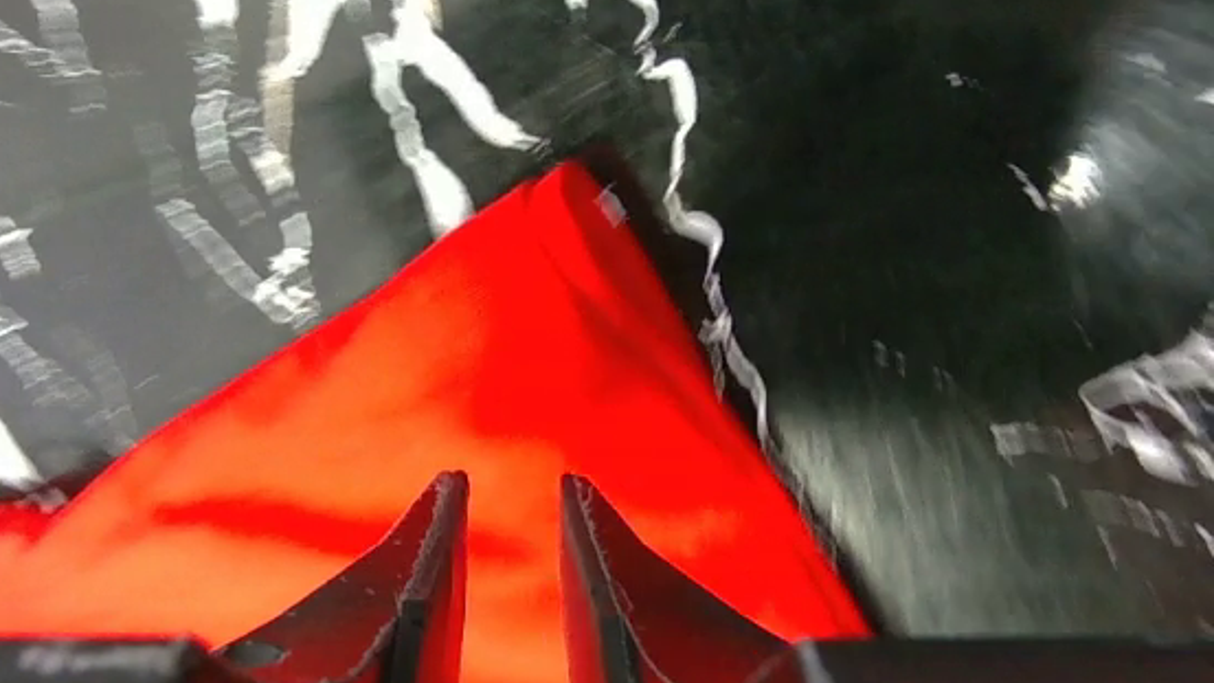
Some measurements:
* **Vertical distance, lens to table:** 13 centimetres
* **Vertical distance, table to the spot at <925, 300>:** 0 centimetres
